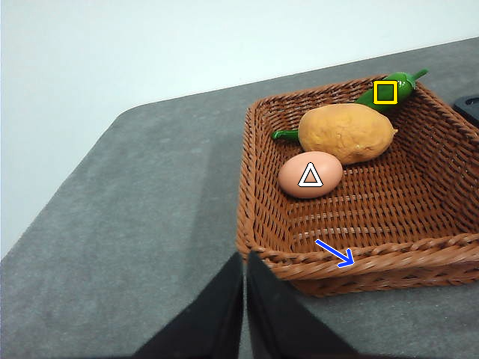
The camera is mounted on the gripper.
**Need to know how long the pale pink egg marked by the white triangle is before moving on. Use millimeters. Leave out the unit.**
60

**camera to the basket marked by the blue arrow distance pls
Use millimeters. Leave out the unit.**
189

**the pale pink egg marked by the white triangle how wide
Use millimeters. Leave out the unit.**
42

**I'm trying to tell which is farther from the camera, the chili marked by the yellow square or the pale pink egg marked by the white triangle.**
chili

